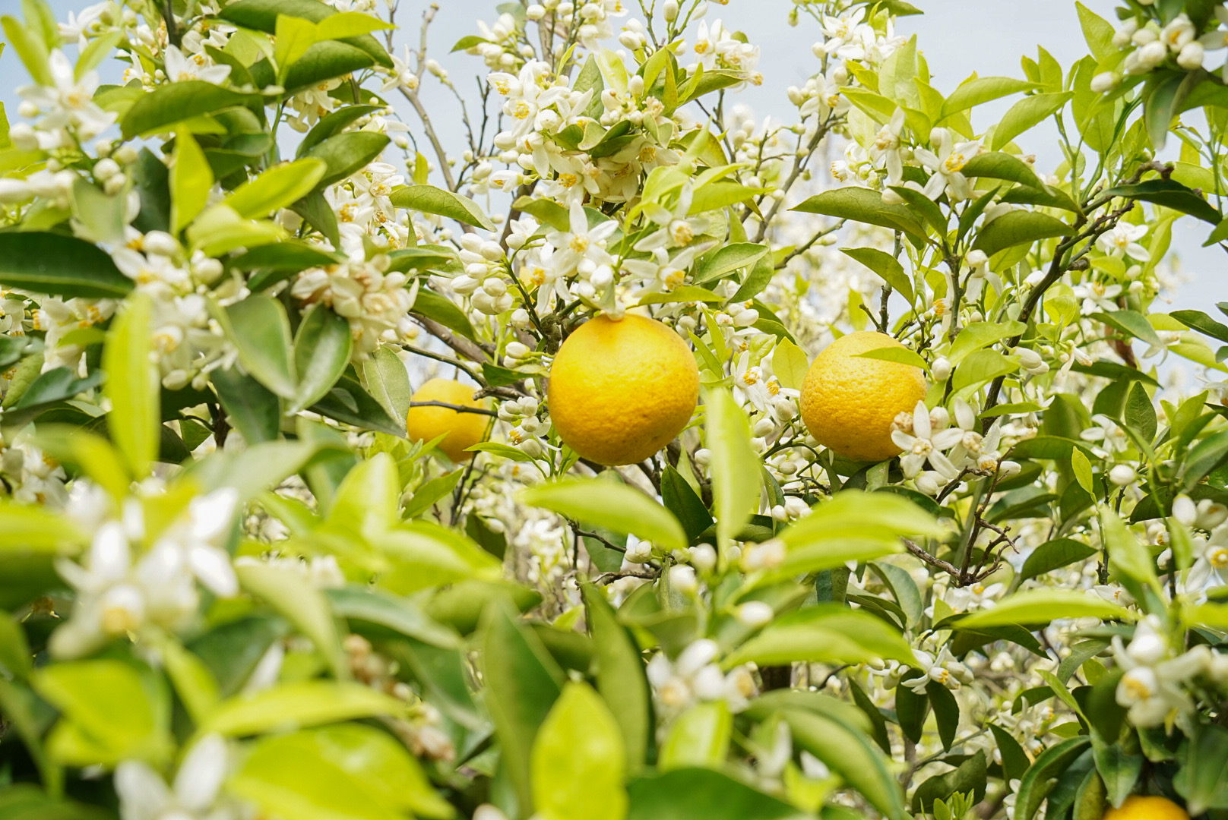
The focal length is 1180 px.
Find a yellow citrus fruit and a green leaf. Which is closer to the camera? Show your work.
Yellow citrus fruit: pixel (621, 388), depth ≈ 71.9 cm
Green leaf: pixel (299, 706), depth ≈ 40.9 cm
Compare the depths: 40.9 < 71.9
Closer to the camera: green leaf
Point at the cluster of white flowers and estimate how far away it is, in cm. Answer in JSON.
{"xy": [137, 569], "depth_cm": 43.1}
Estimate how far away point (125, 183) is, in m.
0.602
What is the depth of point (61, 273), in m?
0.578
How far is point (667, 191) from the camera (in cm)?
72.4
